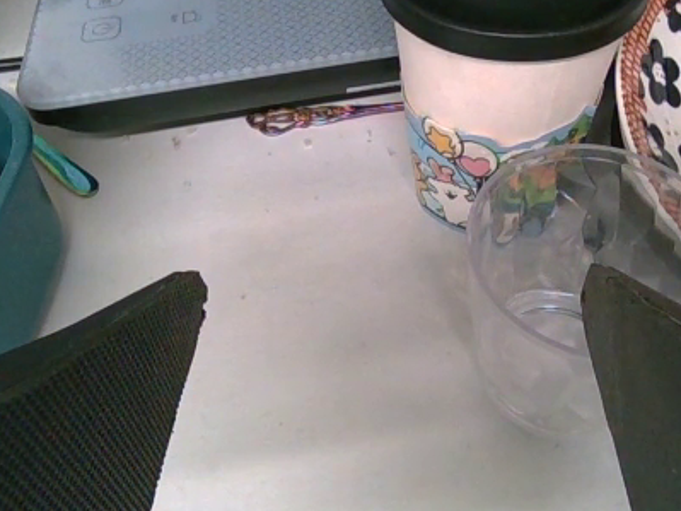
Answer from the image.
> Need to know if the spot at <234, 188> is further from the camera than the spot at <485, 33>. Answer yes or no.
yes
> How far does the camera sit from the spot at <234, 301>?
~10.8 inches
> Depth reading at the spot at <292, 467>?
~9.3 inches
